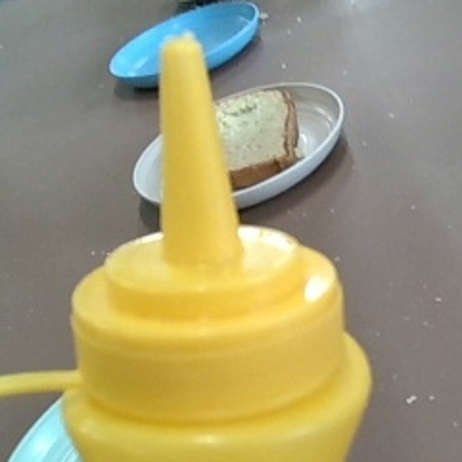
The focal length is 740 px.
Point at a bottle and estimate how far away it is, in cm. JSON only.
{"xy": [215, 407], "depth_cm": 9.7}
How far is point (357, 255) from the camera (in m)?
0.526
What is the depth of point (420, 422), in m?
0.399
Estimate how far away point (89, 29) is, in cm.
119.1
